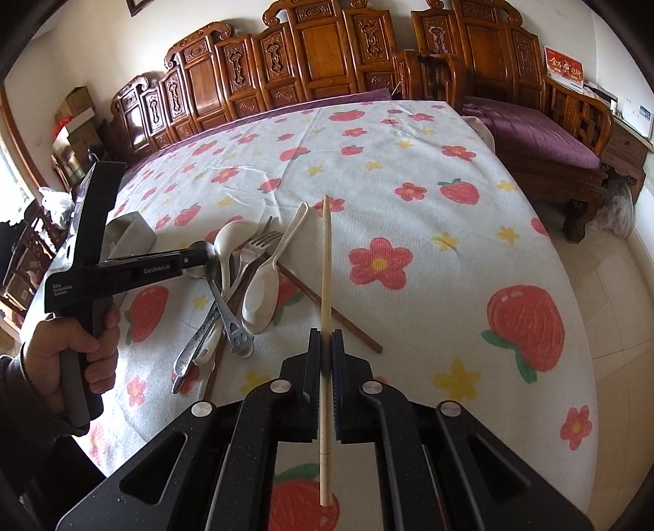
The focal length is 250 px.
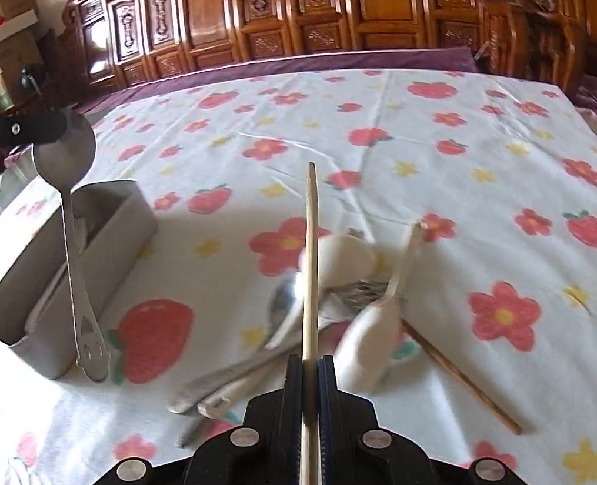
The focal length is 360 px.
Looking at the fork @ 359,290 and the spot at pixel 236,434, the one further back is the fork @ 359,290.
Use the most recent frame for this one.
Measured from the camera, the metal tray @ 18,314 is 29.8cm away.
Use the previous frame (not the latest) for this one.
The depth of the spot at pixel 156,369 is 19.0cm.
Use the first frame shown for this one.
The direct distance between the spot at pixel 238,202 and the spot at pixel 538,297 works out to 36.6cm.
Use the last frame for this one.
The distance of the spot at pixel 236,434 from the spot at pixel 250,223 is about 27.3cm.
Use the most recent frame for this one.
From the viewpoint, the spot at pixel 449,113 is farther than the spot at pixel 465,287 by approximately 20.3cm.
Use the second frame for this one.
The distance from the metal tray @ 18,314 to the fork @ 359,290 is 34.9cm.
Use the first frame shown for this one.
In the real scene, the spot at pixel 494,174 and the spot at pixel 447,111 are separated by 27.7cm, point to point.
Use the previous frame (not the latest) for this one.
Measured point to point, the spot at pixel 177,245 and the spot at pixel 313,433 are 31.6cm apart.
